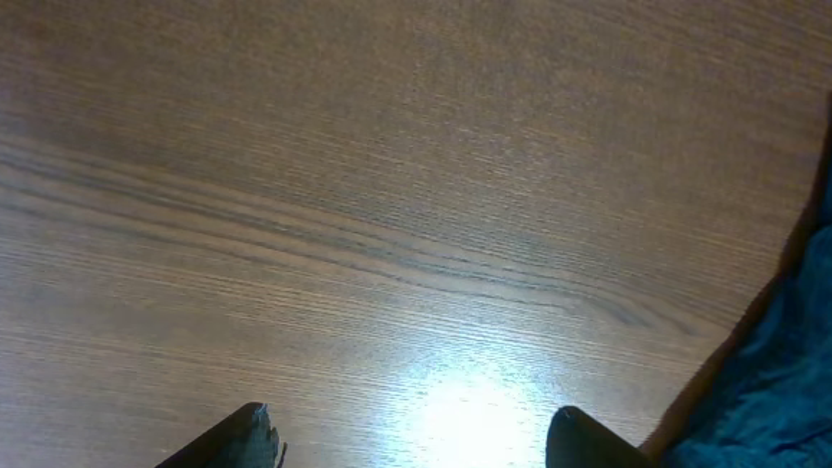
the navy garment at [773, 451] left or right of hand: Right
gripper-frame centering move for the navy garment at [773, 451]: Right by 278 mm / down by 210 mm
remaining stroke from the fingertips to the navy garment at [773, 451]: 191 mm
